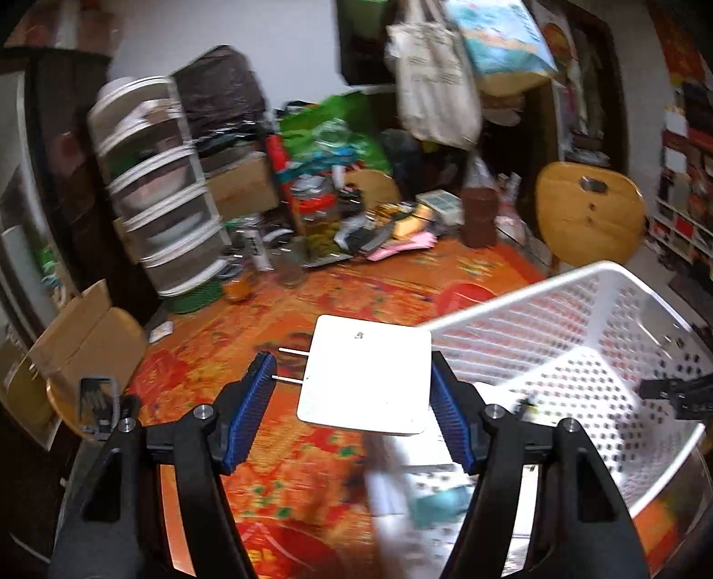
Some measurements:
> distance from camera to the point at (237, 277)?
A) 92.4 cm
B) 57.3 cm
B
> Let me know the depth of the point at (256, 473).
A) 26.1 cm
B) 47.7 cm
A
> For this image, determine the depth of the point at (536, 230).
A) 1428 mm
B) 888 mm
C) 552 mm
B
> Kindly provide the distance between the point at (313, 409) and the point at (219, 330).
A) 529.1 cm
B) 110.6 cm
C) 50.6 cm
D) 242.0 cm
C
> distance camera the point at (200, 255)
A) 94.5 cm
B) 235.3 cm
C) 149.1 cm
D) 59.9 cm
D
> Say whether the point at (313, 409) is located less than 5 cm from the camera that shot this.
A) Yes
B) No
B
